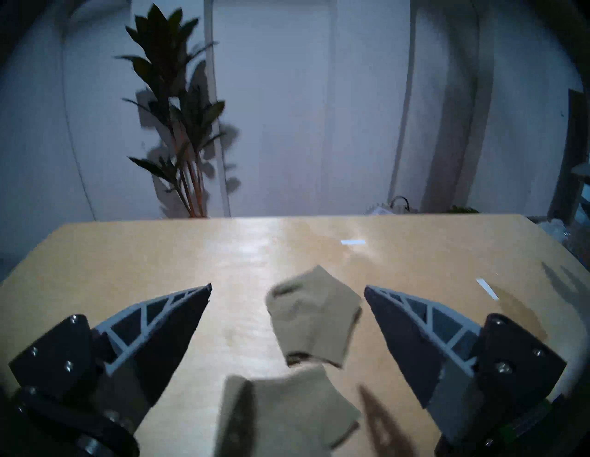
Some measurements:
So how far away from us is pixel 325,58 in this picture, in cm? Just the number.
141.5

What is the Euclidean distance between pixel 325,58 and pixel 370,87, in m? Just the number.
0.380

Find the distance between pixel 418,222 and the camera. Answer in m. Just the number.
0.458

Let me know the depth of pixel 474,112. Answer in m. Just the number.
1.610

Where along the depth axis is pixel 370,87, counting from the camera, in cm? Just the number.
136.9

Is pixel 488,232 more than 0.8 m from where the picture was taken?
No

